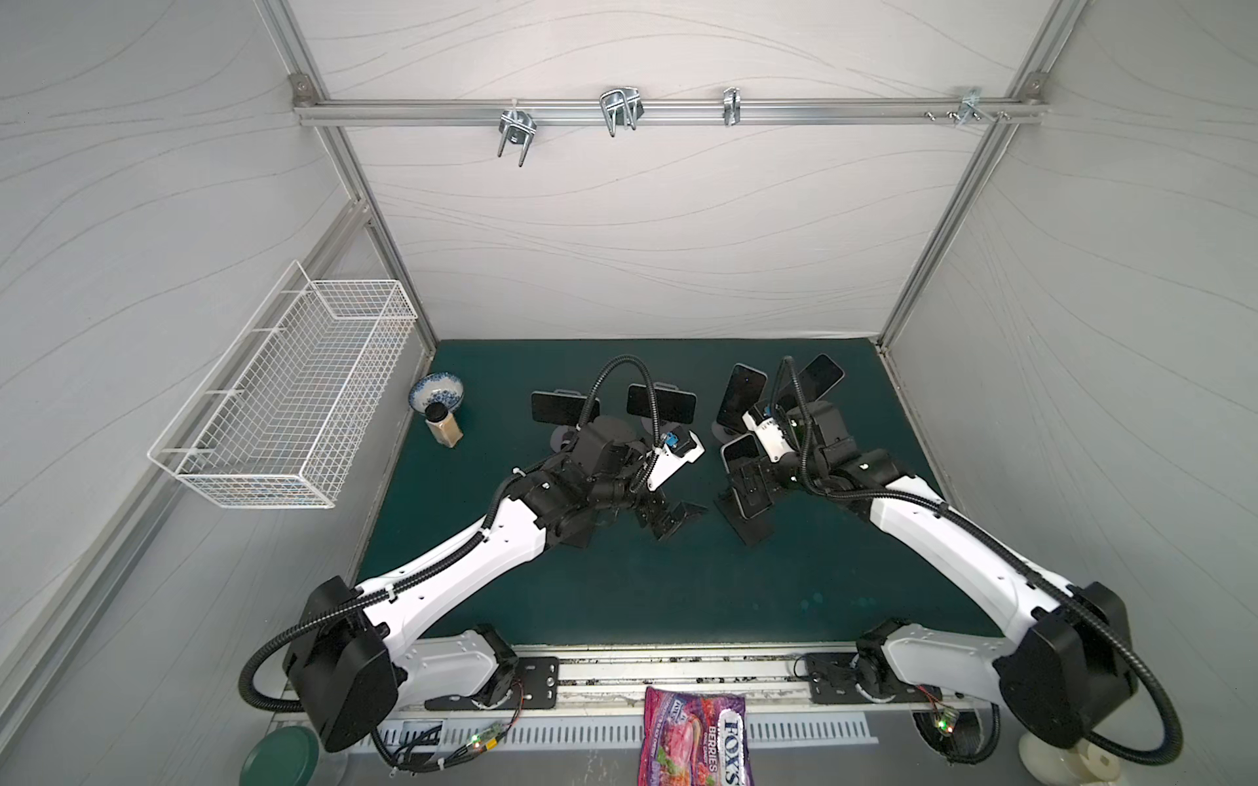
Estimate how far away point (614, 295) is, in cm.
115.3
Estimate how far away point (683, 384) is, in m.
1.000
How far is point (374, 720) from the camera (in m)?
0.436
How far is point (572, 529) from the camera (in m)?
0.554
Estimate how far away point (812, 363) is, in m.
1.019
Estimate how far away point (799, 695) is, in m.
0.747
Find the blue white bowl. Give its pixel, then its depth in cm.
(445, 388), 111.0 cm
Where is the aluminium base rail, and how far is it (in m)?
(521, 678), 0.750 m
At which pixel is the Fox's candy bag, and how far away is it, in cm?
(688, 739), 68.4 cm
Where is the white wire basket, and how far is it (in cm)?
(280, 413), 69.9 cm
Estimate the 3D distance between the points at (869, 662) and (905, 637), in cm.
6.6
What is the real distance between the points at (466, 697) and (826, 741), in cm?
53.6
